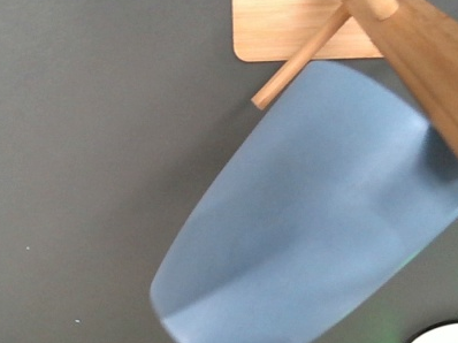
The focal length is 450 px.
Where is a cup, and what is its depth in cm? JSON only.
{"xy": [317, 221], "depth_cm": 13.8}
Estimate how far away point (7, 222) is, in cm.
57.9
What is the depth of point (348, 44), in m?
0.403
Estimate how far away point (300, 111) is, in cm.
14.8
